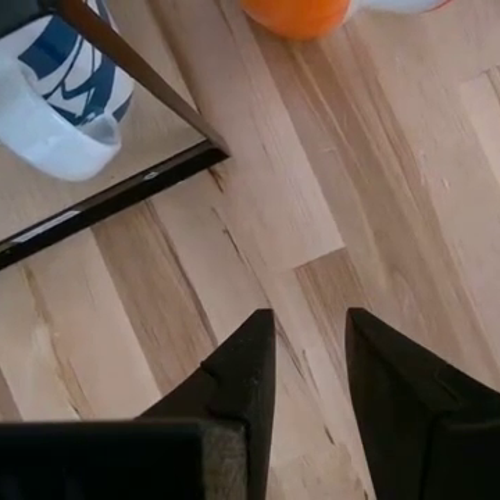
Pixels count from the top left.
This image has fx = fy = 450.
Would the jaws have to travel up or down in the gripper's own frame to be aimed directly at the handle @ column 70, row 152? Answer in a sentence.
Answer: To aim directly at the handle @ column 70, row 152, the end effector must shift, in its own frame, up.
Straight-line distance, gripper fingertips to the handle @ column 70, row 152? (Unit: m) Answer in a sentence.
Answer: From the fingertips, the distance to the handle @ column 70, row 152 comes to 0.086 m.
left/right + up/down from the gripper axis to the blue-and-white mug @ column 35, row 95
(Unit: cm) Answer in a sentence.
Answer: Aligning the claw with the blue-and-white mug @ column 35, row 95 in the tool frame takes 7.4 cm to the left and 5.3 cm up.
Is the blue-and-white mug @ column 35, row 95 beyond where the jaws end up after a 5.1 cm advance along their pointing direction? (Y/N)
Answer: N
